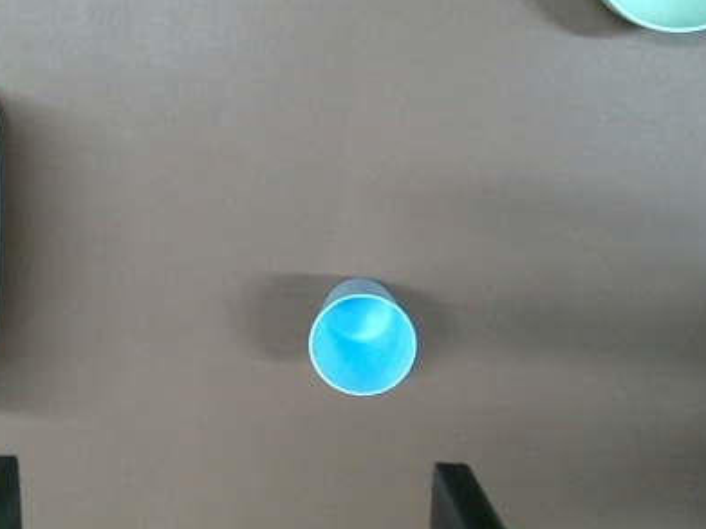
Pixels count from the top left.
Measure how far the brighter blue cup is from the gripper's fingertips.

About 414 mm.

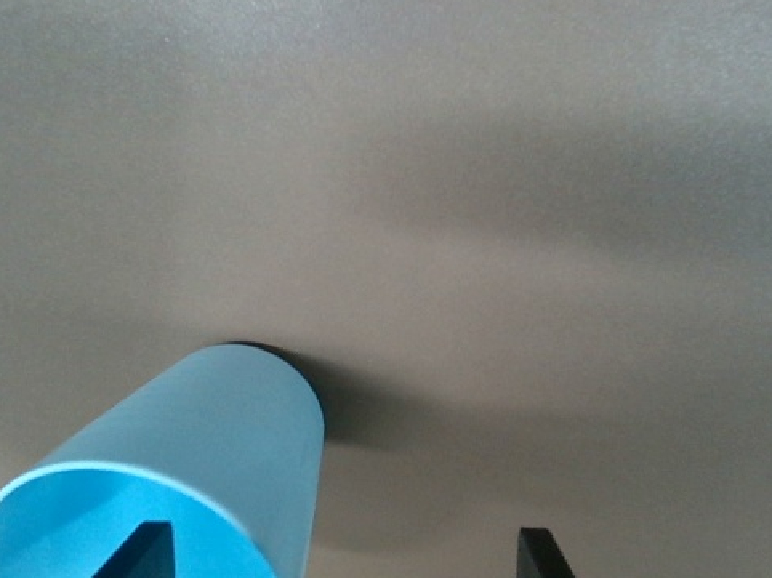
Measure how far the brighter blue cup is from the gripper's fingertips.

About 57 mm.

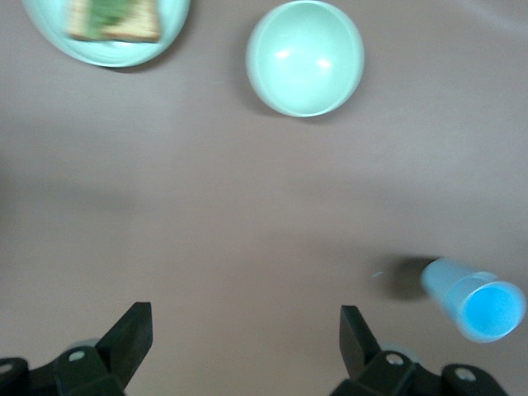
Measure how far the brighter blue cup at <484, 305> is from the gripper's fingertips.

About 404 mm.

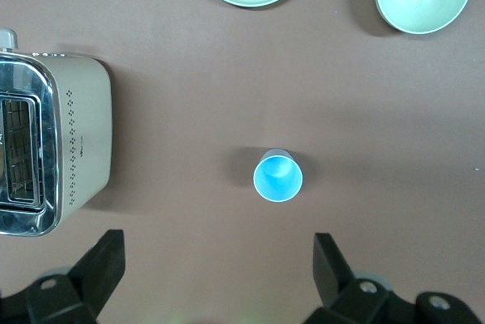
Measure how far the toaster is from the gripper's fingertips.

About 350 mm.

